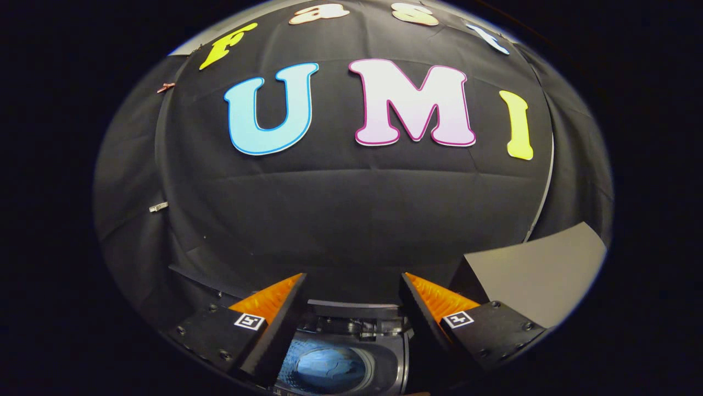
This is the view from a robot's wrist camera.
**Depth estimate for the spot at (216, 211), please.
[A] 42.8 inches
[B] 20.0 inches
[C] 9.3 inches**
[B]

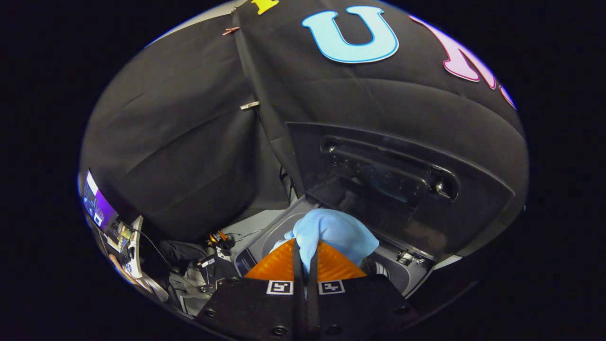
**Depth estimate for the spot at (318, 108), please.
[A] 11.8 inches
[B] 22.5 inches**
[B]

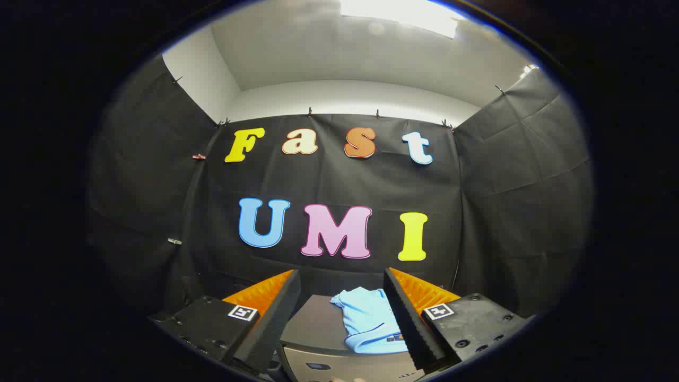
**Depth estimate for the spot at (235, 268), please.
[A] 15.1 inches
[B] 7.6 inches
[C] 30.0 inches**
[C]

